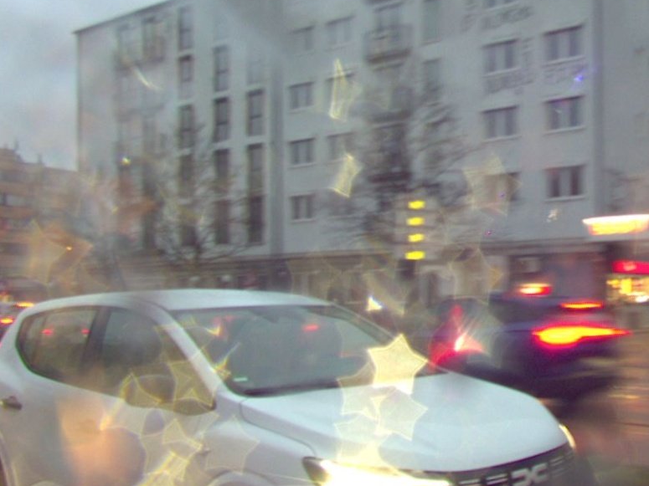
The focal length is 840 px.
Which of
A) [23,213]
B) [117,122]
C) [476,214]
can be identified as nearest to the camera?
[23,213]

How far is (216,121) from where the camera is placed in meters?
47.8

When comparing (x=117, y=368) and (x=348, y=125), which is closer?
(x=117, y=368)

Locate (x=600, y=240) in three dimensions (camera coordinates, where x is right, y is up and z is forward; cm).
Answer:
(1037, 13, 3024)

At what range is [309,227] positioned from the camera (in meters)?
42.6

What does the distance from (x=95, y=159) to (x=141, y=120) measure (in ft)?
15.9

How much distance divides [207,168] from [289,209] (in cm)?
473

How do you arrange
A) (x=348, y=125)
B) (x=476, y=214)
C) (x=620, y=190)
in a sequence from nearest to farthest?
(x=620, y=190), (x=476, y=214), (x=348, y=125)

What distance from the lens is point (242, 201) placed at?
46.2m

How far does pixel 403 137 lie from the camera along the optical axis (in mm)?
32071

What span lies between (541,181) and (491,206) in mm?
2503

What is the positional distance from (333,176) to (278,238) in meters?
4.73

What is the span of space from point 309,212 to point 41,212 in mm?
29996

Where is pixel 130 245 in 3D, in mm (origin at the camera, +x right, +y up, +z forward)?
(-11374, -207, 52113)

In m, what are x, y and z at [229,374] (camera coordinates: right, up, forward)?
(-0.61, -0.85, 5.62)

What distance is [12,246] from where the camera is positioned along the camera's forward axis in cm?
1568

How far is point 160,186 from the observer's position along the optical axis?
4232cm

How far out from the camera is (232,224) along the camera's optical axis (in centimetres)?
4658

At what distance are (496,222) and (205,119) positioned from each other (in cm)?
1995

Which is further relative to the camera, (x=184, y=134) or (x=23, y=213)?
(x=184, y=134)

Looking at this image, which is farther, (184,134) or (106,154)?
(106,154)

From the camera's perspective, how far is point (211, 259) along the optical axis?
1872 inches

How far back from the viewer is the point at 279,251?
44.0 meters
